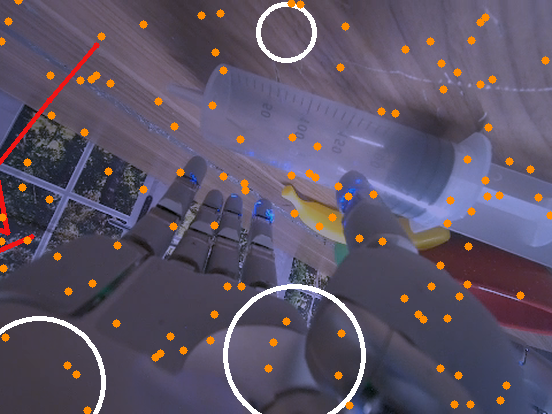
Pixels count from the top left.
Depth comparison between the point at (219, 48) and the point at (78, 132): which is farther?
The point at (78, 132) is the farther one.
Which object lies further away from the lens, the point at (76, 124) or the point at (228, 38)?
The point at (76, 124) is further.
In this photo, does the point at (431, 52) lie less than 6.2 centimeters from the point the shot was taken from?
No.
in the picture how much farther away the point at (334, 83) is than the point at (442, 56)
It's 3.9 centimeters deeper.
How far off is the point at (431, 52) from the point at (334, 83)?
I'd say 5.5 centimeters.
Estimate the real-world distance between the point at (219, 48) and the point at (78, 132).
Roughly 42.5 centimeters.
